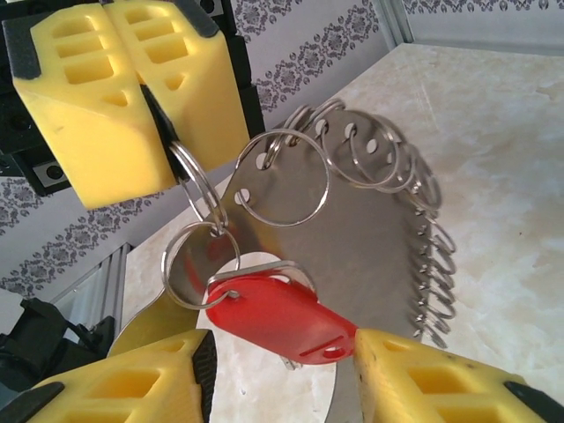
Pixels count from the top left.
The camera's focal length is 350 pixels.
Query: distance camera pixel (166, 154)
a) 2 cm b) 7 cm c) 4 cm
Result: b) 7 cm
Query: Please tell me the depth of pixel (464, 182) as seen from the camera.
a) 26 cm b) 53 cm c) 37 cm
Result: c) 37 cm
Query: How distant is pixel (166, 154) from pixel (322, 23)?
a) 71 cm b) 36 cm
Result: a) 71 cm
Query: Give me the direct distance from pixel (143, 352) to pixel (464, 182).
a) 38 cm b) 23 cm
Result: a) 38 cm
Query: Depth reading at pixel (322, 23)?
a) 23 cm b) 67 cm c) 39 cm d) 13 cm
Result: b) 67 cm
